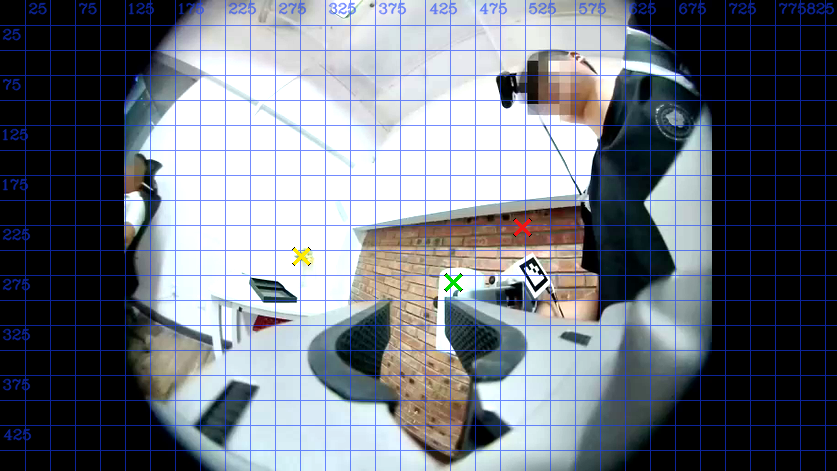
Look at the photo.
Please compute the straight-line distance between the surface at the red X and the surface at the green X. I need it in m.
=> 0.545 m or so.
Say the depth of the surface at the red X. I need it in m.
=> I'd estimate 0.536 m.
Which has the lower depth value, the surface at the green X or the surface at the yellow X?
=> The surface at the green X is closer to the camera.
